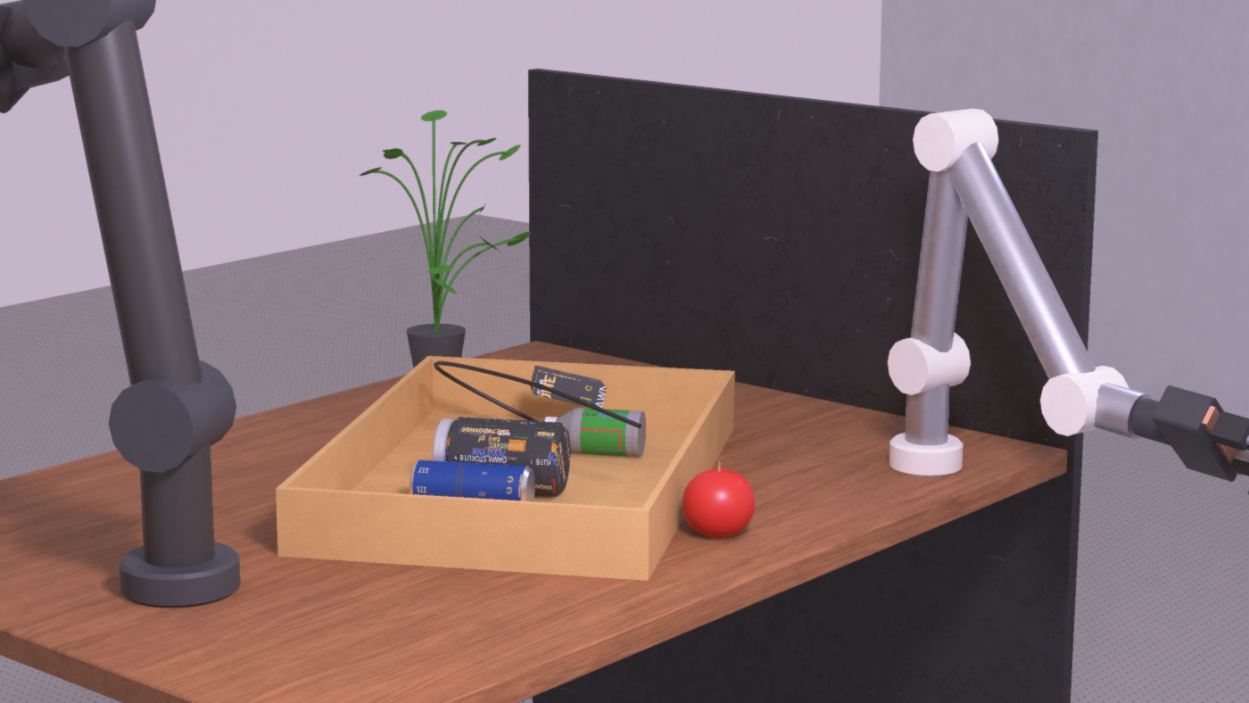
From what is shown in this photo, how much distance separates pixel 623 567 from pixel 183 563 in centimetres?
44.7

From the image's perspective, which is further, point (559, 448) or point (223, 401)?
point (559, 448)

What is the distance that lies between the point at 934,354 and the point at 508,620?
70.6 cm

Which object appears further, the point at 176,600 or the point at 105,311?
the point at 105,311

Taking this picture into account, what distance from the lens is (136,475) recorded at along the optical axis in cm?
287.6

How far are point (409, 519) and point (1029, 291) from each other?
72.9 centimetres

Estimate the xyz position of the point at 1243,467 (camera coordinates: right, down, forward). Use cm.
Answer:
(64.7, 12.2, 254.4)

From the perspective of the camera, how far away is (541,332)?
11.599 feet

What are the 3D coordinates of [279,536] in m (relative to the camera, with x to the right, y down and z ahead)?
(-0.366, 0.196, 2.579)

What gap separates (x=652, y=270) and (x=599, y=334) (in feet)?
0.47

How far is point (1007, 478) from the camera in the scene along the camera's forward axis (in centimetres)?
288.9

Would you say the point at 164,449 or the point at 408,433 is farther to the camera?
the point at 408,433

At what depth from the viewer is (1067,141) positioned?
2.91m

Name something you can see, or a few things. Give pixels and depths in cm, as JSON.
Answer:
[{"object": "bottle", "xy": [604, 432], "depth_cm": 292.1}]

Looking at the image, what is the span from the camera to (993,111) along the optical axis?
710.8cm

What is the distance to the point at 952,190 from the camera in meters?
2.79

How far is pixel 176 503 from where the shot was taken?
2.42m

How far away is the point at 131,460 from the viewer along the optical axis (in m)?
2.40
